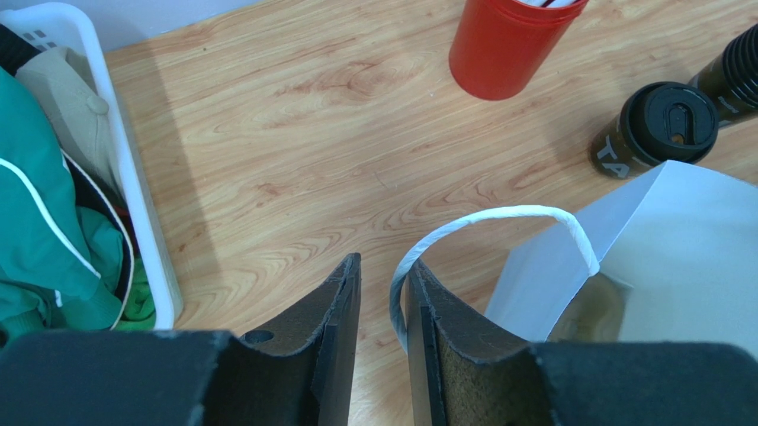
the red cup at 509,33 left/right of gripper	Right
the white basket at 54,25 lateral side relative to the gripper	Left
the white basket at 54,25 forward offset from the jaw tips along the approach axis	29 cm
